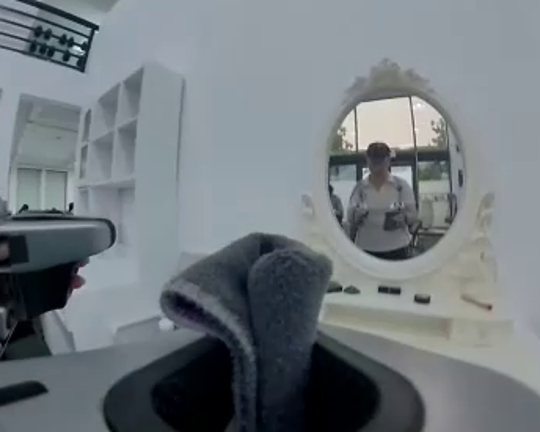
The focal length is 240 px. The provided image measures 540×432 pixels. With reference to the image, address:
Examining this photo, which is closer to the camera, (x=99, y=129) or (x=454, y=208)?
(x=454, y=208)

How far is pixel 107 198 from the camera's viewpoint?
4.940 feet

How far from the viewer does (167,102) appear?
3.773 ft

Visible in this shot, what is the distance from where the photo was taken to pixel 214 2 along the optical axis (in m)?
1.11

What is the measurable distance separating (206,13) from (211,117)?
74.7cm

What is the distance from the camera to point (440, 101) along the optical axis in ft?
1.97

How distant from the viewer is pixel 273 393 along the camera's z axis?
0.257 feet

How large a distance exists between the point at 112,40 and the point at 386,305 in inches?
129.79

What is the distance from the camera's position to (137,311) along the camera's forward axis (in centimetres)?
103.2

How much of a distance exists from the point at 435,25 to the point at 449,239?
729 millimetres

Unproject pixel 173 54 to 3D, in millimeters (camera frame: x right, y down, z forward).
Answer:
(-633, -1051, 1291)

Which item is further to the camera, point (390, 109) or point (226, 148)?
point (226, 148)

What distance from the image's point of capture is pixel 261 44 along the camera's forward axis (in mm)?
939

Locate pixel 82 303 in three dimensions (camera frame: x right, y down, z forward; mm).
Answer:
(-785, 377, 814)

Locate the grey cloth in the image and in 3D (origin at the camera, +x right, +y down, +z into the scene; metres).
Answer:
[258,327], at (-0.004, 0.040, 0.080)

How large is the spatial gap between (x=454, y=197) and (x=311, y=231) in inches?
19.21

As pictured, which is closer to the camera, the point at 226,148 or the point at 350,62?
the point at 350,62

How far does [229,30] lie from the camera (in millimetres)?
1039
